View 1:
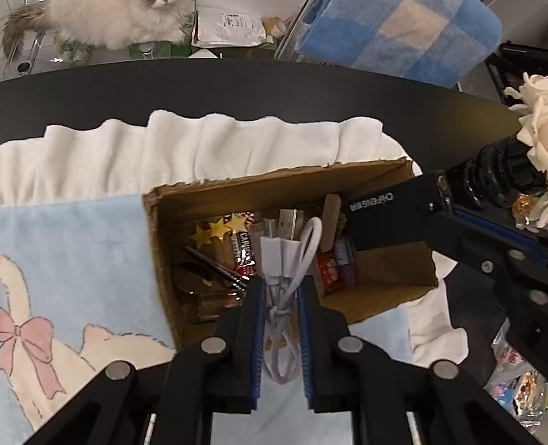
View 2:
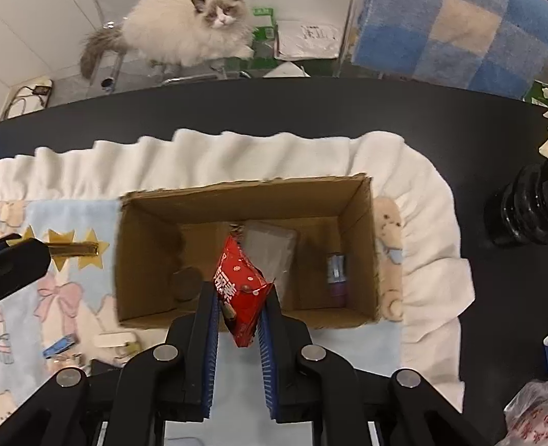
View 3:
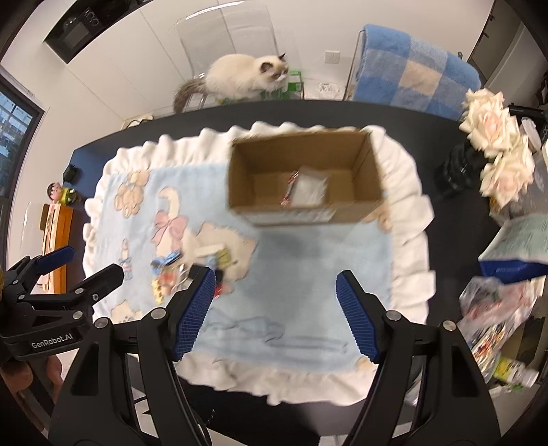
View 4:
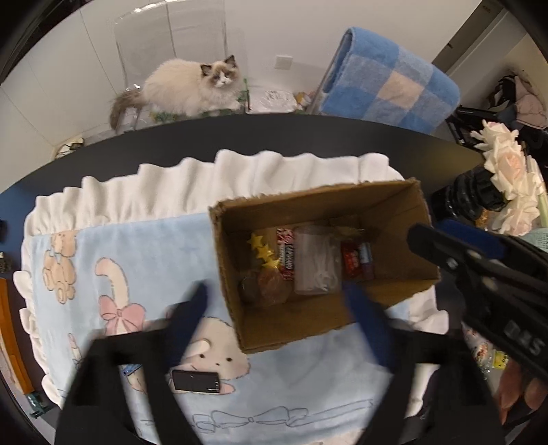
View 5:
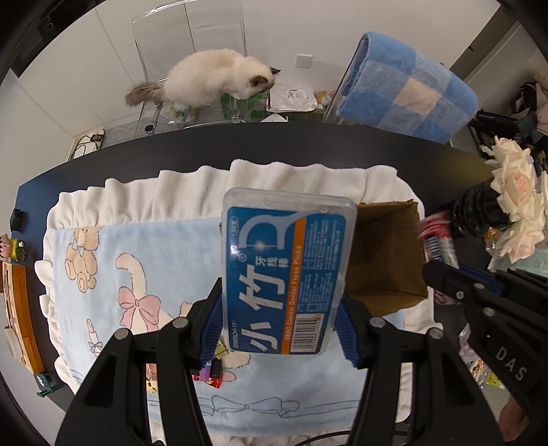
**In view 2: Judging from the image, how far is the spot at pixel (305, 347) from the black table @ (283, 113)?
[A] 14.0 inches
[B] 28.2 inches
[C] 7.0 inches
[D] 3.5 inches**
A

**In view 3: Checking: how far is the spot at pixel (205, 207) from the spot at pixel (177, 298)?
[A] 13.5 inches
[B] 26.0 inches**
A

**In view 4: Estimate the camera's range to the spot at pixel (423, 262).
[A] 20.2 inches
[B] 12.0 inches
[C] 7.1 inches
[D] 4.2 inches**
C

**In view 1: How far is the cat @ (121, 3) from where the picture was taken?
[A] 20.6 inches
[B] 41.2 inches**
A

